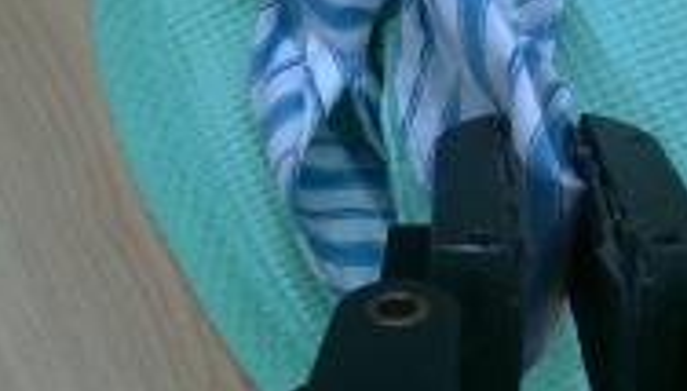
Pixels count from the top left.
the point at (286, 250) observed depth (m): 0.148
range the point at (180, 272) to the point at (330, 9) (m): 0.068
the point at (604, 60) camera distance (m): 0.136
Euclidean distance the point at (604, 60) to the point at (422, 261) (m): 0.074
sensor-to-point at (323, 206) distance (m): 0.119
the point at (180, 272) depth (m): 0.153
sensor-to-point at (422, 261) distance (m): 0.081
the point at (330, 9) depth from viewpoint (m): 0.103
